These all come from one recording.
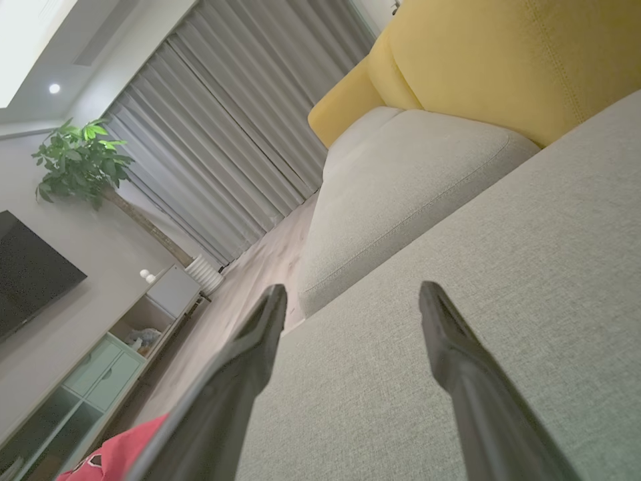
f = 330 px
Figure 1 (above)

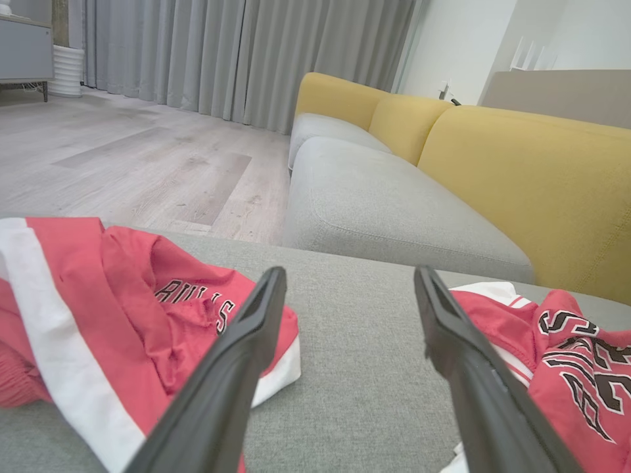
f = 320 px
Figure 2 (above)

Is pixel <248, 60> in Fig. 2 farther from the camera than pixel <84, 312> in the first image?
yes
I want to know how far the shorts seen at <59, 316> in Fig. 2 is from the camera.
0.17 m
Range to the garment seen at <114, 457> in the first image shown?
0.38 m
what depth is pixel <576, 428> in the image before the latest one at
0.14 m
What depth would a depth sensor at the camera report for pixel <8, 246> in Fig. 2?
0.19 m
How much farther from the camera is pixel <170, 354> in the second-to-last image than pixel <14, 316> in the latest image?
2.52 m
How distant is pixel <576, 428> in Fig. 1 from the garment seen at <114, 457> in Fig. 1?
0.47 m
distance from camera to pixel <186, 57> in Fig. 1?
3.40 m
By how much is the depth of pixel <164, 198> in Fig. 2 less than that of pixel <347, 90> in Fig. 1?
1.29 m
